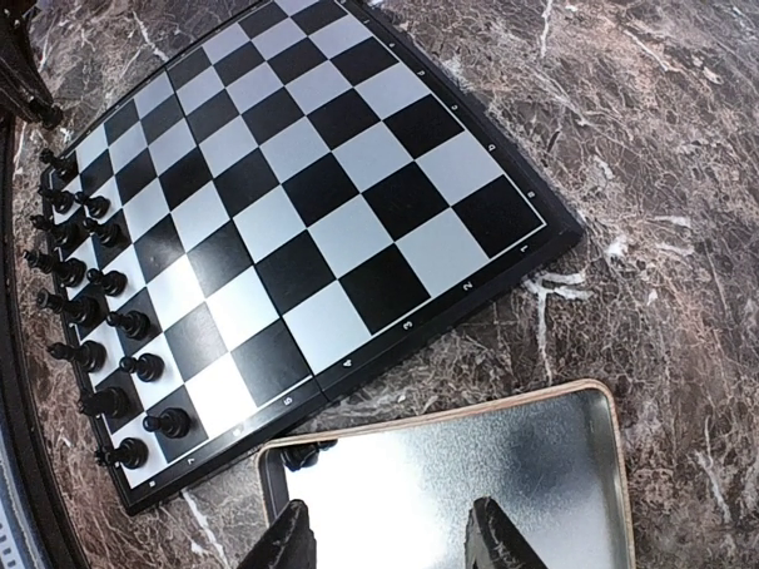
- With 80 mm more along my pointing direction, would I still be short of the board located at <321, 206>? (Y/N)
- Y
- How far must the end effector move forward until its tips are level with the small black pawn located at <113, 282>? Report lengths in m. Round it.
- 0.14 m
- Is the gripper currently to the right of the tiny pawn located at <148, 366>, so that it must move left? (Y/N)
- Y
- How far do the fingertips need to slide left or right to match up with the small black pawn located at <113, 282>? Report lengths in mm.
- 162 mm to the left
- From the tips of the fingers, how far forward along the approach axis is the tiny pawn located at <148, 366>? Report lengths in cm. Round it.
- 10 cm
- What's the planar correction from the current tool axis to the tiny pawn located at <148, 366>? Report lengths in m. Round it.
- 0.13 m to the left, then 0.03 m down
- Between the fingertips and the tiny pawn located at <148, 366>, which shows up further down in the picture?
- The fingertips
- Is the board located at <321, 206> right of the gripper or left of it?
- Left
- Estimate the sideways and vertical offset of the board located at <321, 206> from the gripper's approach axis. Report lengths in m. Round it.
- 0.03 m to the left, then 0.04 m up
